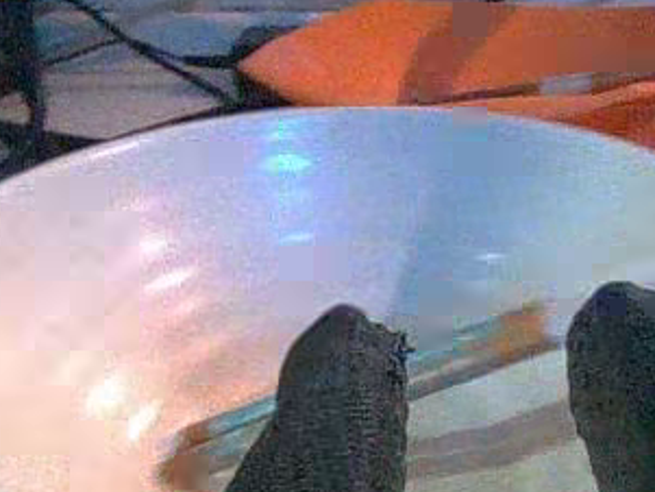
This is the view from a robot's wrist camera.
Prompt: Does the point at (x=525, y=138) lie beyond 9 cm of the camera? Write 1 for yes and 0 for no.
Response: 1

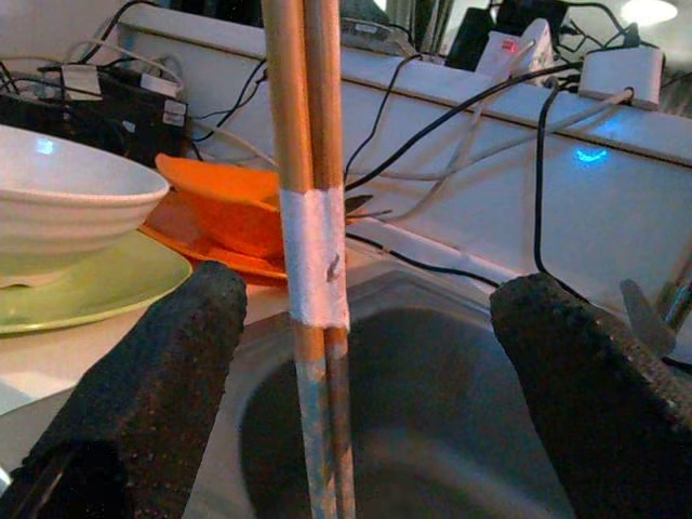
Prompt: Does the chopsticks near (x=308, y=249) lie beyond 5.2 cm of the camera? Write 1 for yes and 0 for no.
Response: 1

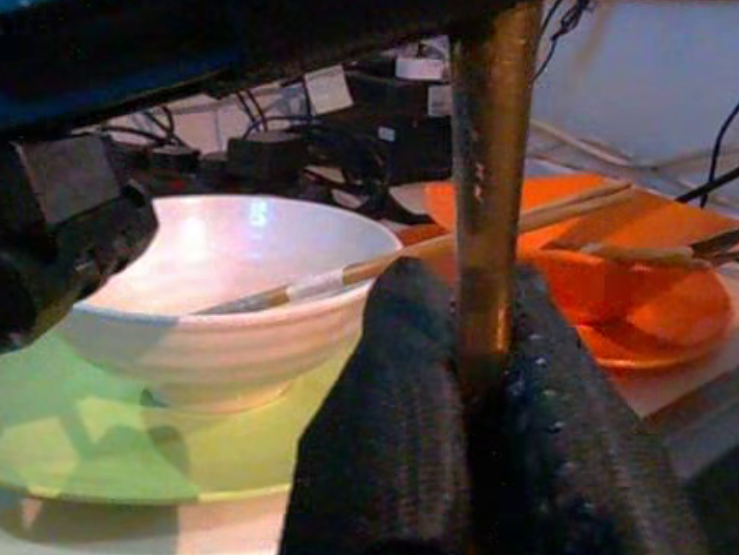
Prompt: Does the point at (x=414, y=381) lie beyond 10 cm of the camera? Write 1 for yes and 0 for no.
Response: 0

